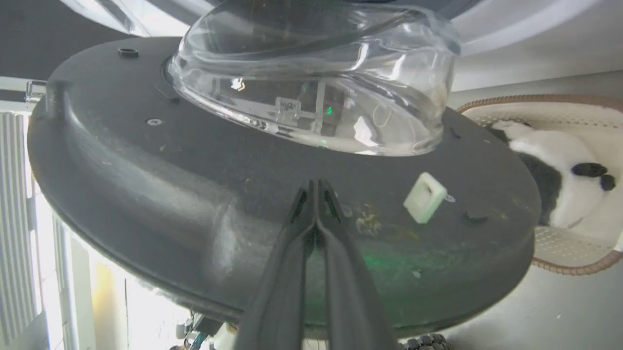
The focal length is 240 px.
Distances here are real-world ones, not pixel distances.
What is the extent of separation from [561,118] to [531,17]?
0.635 feet

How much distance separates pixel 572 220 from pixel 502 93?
0.873 ft

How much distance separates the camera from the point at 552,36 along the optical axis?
0.25m

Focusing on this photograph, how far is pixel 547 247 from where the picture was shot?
36.7cm

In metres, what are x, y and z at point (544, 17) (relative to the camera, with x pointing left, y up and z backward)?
(-0.243, 0.158, -0.232)

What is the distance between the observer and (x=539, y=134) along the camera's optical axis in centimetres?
37.4

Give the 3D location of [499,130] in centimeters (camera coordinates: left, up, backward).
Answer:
(-34.2, 7.2, -42.0)

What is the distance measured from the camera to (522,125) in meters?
0.40

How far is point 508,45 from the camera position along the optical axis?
0.30 meters

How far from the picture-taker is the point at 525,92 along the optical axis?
42.7 cm

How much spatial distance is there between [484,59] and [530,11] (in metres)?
0.13

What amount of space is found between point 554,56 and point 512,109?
10.3cm

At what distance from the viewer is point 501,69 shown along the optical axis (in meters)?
0.36

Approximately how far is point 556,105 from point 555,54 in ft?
0.24

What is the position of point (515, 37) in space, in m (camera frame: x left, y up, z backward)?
(-0.250, 0.161, -0.278)

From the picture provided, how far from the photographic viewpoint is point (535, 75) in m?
0.36

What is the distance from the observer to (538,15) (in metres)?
0.23

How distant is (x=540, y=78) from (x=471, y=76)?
0.10 meters
